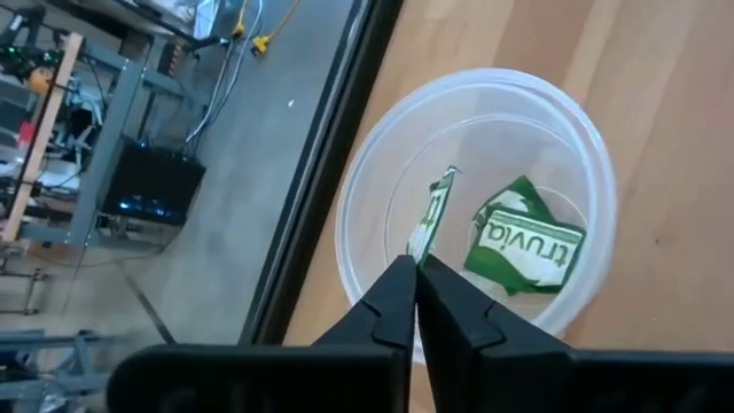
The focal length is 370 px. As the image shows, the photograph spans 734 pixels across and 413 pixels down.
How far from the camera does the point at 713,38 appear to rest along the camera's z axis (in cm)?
16.0

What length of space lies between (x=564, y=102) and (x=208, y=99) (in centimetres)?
296.3

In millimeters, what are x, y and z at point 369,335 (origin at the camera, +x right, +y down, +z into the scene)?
(0, 21, 62)

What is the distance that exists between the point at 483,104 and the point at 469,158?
44 millimetres

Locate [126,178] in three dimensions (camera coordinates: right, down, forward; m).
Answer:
(-1.451, -0.190, 2.192)

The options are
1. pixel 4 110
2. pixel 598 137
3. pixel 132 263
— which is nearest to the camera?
pixel 598 137

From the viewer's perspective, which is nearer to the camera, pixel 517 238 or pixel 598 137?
pixel 598 137

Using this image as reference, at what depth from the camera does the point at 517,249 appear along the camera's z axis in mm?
189

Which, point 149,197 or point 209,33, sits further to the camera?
point 209,33

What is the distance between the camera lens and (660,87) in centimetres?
16.9

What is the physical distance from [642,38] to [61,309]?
4853mm

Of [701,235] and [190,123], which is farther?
[190,123]

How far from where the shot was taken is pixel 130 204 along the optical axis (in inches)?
88.69

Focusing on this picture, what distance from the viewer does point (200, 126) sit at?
2.679m

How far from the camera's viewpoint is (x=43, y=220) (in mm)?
2158

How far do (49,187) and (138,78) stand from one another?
35.33 inches

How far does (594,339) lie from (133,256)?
3.439 meters

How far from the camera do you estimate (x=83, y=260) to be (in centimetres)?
362.7

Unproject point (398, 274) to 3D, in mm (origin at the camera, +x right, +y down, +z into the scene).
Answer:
(7, 16, 90)

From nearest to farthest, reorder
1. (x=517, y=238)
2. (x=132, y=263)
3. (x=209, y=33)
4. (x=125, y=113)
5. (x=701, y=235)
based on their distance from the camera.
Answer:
(x=701, y=235), (x=517, y=238), (x=125, y=113), (x=209, y=33), (x=132, y=263)

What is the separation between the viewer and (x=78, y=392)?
7.877 ft

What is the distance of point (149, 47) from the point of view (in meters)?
3.344

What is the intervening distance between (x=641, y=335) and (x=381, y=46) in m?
0.254
